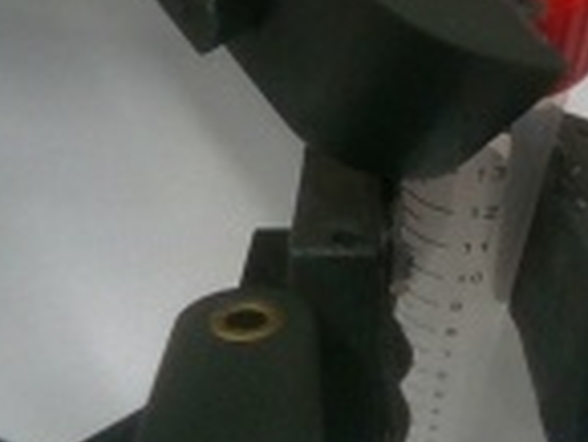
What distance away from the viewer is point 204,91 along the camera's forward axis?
0.270 meters

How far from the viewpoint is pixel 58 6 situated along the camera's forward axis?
29.3 centimetres

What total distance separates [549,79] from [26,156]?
0.210m

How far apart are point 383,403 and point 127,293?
161mm

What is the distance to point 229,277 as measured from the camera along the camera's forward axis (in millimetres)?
235

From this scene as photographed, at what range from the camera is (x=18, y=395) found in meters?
0.222

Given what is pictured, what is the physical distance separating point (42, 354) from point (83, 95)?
0.084m

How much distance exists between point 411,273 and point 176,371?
3.5cm

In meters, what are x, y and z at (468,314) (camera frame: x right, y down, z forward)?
(0.020, 0.010, 0.099)

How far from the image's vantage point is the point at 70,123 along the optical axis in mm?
267

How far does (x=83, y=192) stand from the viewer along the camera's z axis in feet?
0.828

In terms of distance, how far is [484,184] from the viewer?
0.084 m

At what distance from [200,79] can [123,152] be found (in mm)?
34

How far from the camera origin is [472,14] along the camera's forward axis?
0.077 m

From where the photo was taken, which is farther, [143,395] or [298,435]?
[143,395]

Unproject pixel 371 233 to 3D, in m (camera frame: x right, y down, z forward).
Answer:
(0.007, 0.001, 0.079)

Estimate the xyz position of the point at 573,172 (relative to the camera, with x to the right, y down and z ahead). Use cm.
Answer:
(2.8, -0.5, 8.7)

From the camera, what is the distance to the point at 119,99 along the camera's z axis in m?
0.270
